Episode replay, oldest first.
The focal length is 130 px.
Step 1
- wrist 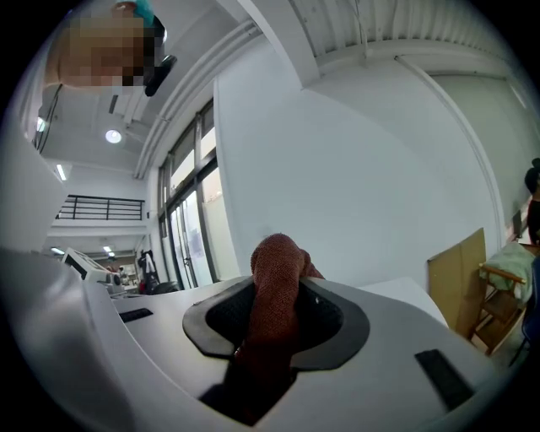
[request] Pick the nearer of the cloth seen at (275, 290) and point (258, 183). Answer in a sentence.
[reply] Checking the cloth seen at (275, 290) against point (258, 183), the one with less depth is the cloth seen at (275, 290).
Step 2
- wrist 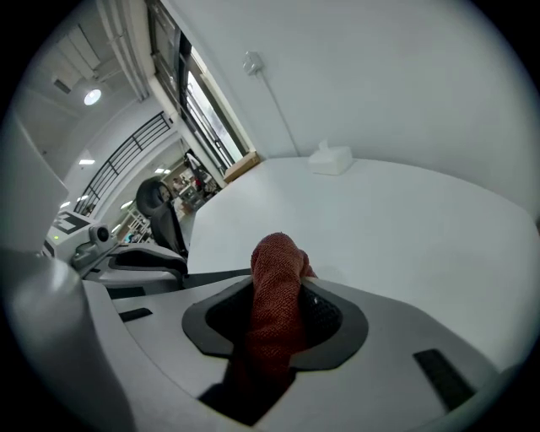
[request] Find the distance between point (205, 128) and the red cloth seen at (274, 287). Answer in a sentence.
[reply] The distance of point (205, 128) from the red cloth seen at (274, 287) is about 2962 mm.
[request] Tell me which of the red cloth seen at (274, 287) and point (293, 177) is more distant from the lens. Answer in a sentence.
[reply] Between point (293, 177) and the red cloth seen at (274, 287), the one that lies farther from the camera is point (293, 177).
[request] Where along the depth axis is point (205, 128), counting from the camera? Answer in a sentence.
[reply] Point (205, 128) has a depth from the camera of 2071 mm.
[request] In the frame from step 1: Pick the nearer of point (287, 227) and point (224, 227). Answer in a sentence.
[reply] From the camera's viewpoint, the closer of point (287, 227) and point (224, 227) is point (287, 227).
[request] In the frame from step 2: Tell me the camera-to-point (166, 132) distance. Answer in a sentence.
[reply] The camera sees point (166, 132) at a depth of 3167 mm.
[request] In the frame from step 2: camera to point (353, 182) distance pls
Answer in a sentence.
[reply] The range from the camera to point (353, 182) is 263 mm.
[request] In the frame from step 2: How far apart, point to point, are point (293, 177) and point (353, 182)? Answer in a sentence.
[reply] The distance from point (293, 177) to point (353, 182) is 212 mm.
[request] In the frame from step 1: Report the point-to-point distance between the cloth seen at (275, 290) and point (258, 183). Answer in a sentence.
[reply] Taking depth into account, the cloth seen at (275, 290) and point (258, 183) are 1067 mm apart.
